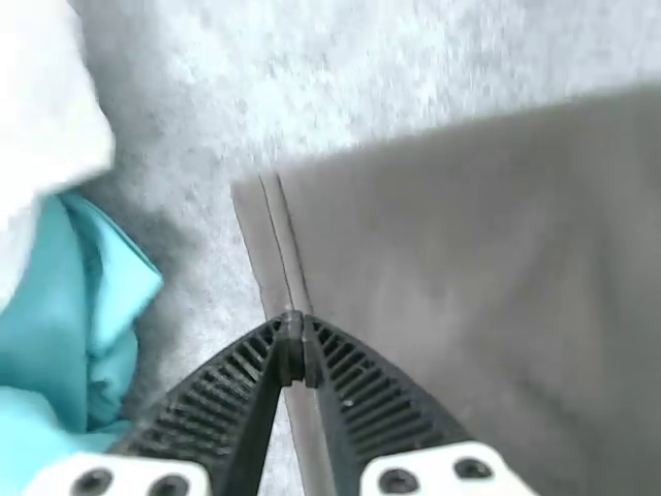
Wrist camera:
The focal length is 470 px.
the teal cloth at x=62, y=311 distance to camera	17.0 centimeters.
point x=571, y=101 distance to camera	18.6 centimeters.
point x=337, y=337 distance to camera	11.5 centimeters.
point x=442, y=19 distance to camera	18.8 centimeters.
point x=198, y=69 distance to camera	19.3 centimeters.
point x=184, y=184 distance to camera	19.5 centimeters.
